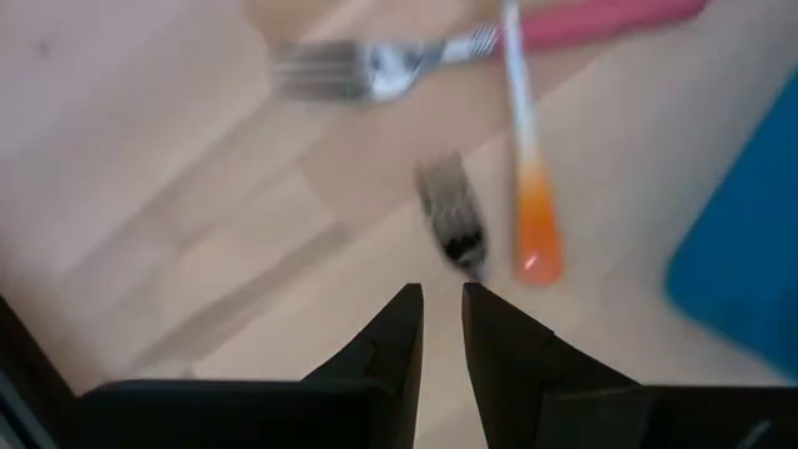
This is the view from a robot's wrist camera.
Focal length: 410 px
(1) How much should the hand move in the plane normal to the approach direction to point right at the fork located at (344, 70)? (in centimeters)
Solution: left by 3.8 cm and up by 6.1 cm
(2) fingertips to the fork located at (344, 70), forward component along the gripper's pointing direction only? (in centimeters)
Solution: ~10.9 cm
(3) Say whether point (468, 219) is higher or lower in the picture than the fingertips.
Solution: higher
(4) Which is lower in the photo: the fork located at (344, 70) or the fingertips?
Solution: the fingertips
